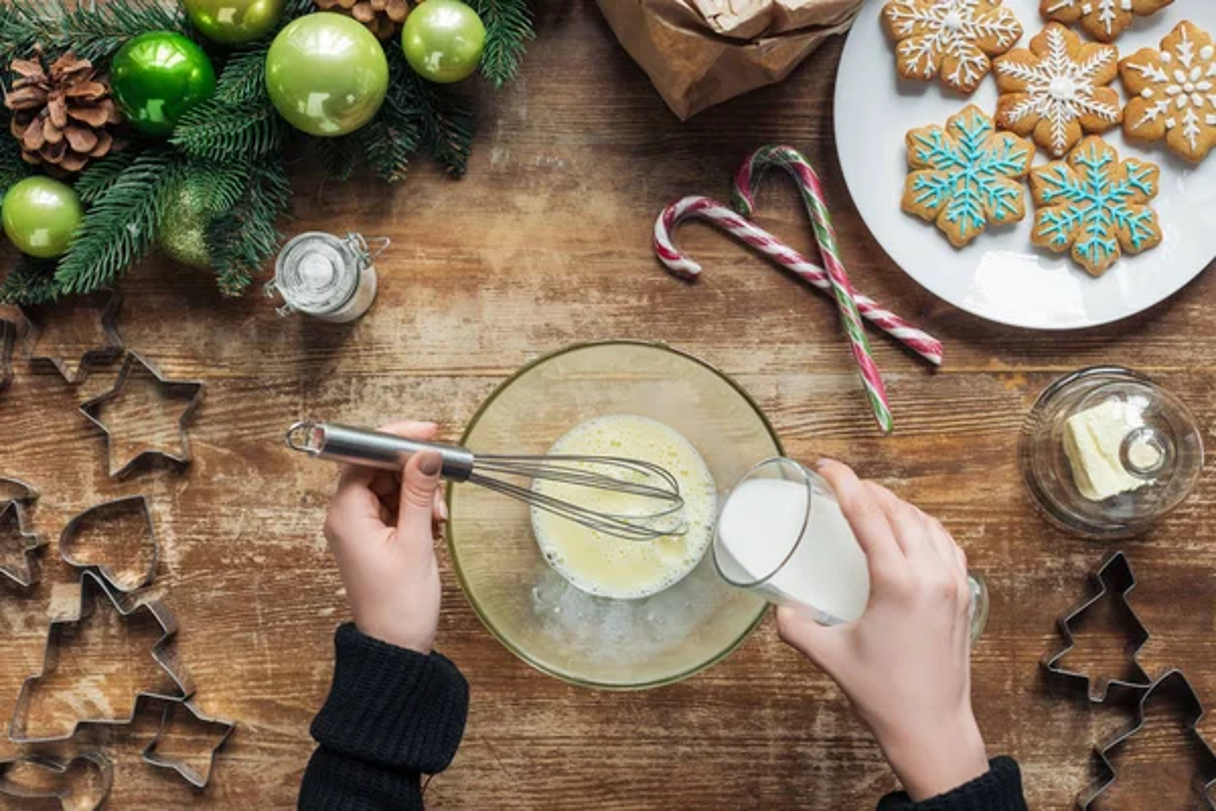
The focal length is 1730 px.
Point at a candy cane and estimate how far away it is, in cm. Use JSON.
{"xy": [783, 260], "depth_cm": 109.0}
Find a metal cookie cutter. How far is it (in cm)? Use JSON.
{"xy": [53, 661], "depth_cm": 110.5}
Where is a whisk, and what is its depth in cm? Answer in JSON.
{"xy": [515, 467], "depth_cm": 103.6}
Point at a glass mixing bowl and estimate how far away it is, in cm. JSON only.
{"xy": [521, 564], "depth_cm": 105.0}
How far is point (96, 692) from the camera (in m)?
1.110
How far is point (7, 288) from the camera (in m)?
1.077
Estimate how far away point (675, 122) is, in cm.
110.4
